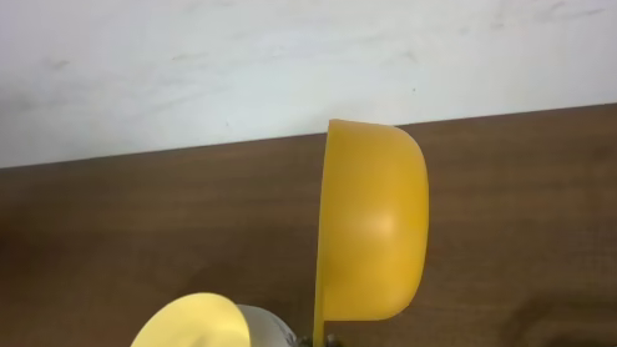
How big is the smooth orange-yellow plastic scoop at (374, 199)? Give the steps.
Physical size ~ 5.3 cm
Opposite edges: (368, 320), (379, 124)
Apparent size = sqrt((379 - 368)**2 + (320 - 124)**2) = 196 px
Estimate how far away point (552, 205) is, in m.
0.396
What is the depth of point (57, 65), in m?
0.541
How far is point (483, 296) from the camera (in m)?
0.366
